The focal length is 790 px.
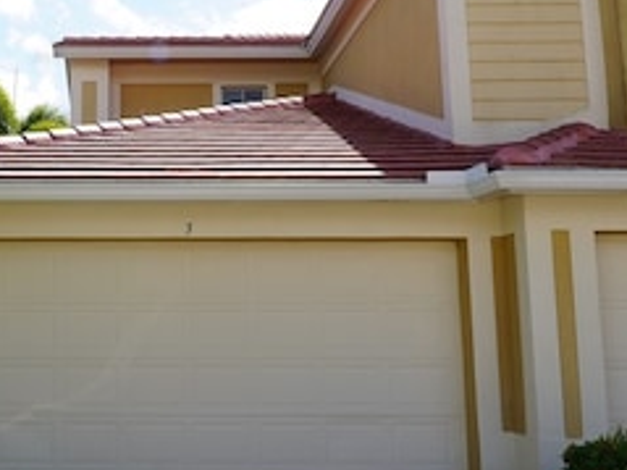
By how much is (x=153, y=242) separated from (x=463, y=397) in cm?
355

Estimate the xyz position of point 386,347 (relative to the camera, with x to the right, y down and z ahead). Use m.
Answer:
(0.68, 1.17, 8.73)

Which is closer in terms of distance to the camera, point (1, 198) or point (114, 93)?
point (1, 198)

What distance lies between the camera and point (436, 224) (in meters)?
8.82

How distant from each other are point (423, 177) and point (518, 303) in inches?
60.0

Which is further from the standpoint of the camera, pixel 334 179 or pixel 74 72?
pixel 74 72

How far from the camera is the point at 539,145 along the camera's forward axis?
9.15m

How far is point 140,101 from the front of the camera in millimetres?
15716

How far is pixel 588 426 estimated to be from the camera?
8.33 m

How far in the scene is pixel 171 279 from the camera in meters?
8.34

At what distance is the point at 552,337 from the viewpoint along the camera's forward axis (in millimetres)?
8346

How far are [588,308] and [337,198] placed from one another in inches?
100

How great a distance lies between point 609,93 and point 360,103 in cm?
384

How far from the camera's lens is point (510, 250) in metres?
8.74

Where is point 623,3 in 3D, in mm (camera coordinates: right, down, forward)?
(3337, -2620, 10073)

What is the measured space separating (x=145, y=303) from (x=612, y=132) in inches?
219

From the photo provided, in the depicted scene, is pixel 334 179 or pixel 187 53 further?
pixel 187 53

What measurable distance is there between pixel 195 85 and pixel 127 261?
835cm

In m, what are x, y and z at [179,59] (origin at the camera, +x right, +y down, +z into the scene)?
(-2.66, -3.48, 15.51)

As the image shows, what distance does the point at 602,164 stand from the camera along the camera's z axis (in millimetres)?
8495

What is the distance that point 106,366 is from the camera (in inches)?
319
